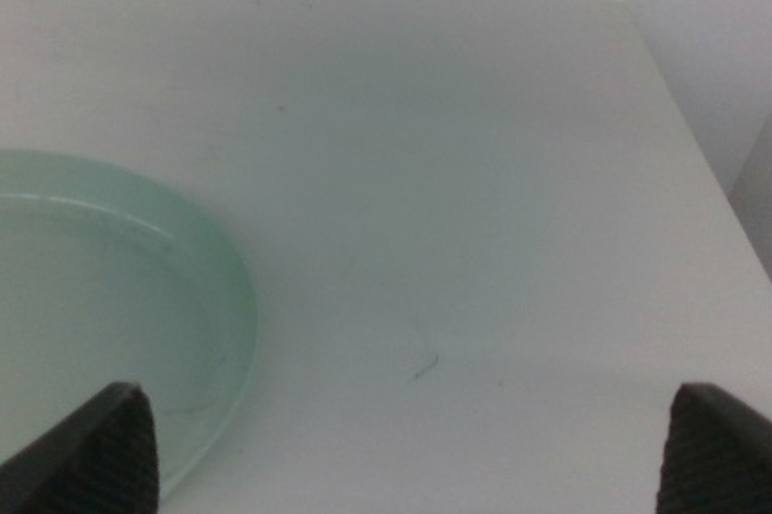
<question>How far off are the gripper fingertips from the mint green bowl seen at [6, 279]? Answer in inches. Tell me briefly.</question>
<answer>Looks like 9.1 inches.</answer>
